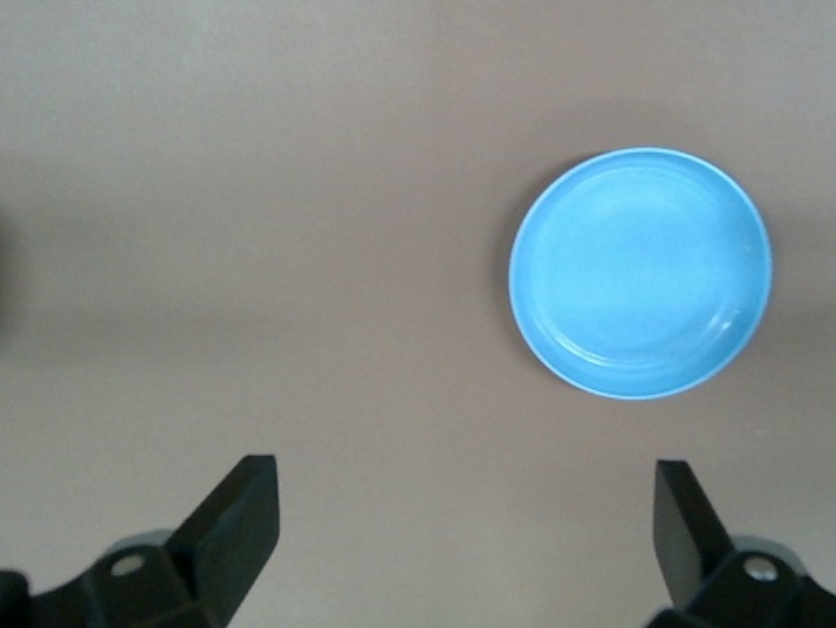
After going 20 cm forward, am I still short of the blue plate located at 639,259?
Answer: yes
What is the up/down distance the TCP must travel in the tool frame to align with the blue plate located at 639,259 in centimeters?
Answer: 0.5 cm up
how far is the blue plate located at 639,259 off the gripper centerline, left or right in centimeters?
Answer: 11.1 cm to the right
